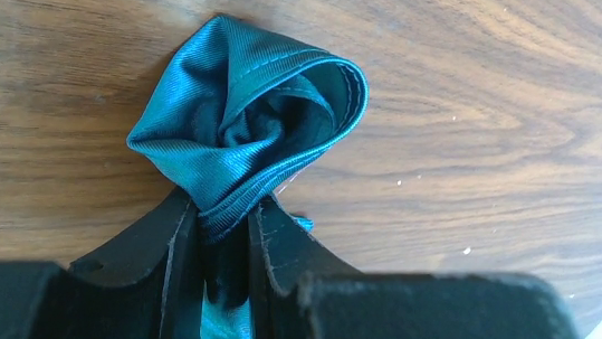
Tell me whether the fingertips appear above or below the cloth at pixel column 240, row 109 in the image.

below

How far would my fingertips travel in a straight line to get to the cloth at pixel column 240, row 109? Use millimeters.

approx. 46mm

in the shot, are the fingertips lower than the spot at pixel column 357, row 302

no

